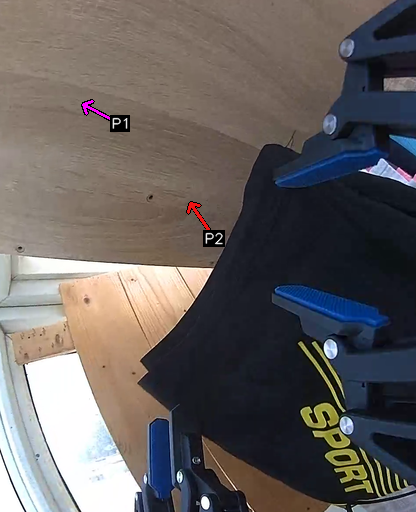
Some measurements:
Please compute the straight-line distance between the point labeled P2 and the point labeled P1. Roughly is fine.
15 cm
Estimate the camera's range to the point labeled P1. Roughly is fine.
17 cm
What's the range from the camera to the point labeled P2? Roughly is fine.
29 cm
